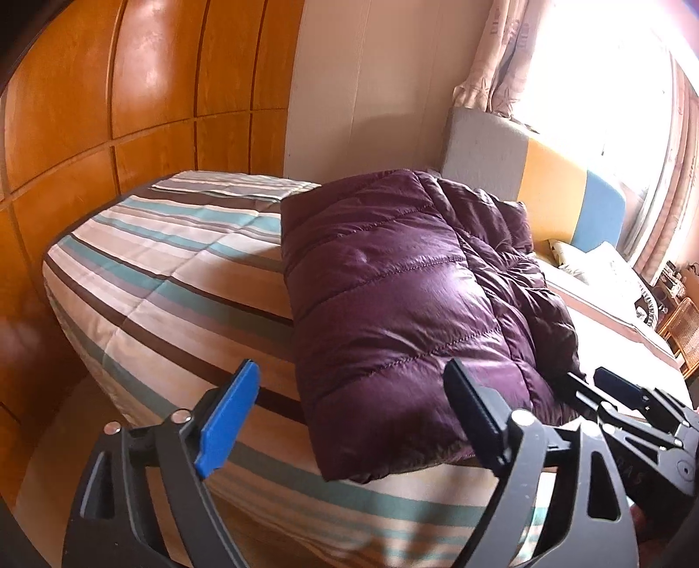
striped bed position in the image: (175, 271)
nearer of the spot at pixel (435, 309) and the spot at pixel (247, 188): the spot at pixel (435, 309)
